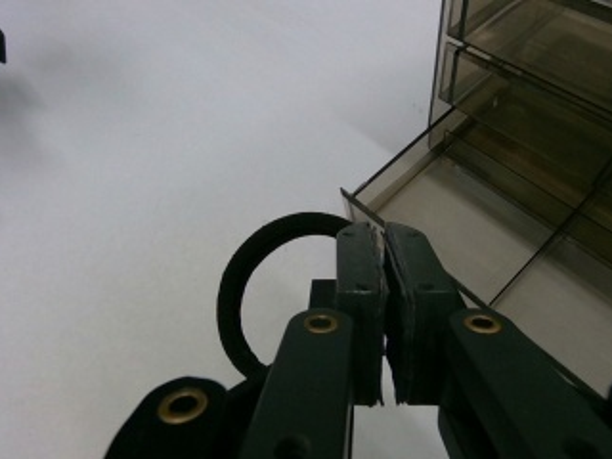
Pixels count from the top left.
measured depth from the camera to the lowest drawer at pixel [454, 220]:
20.0 centimetres
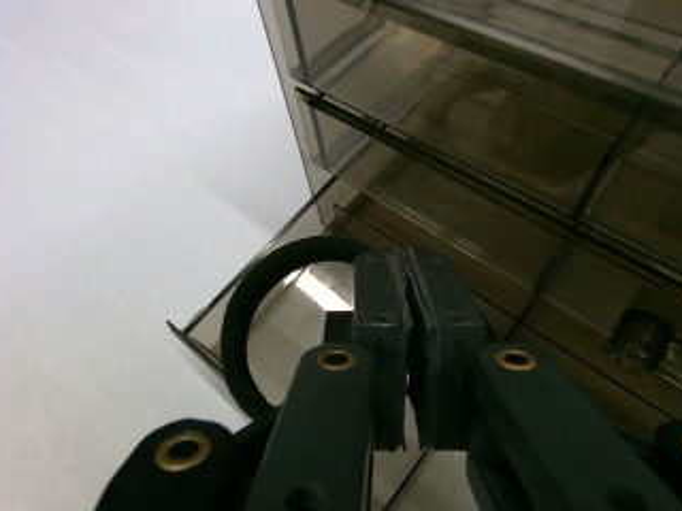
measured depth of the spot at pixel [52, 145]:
23.3 centimetres
